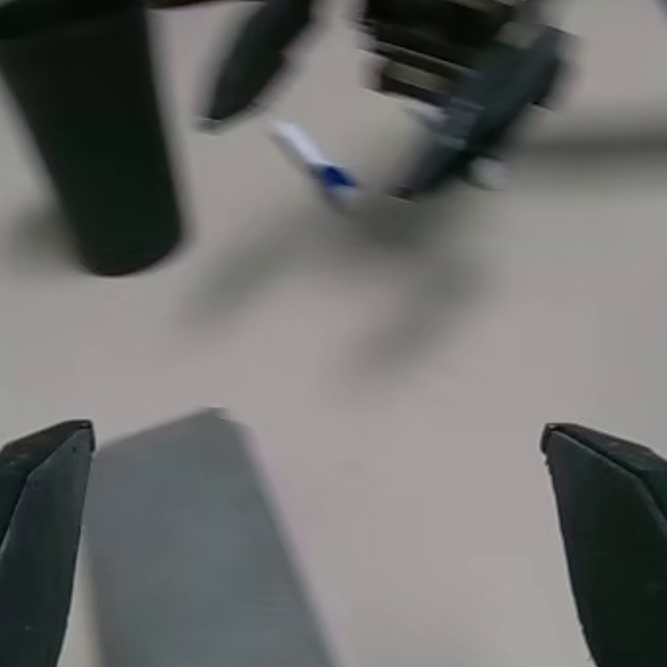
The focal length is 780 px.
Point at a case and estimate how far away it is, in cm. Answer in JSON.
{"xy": [203, 559], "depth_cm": 21.3}
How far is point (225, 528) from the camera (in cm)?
22.0
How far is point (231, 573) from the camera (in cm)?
20.9
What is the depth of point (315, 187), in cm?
41.3
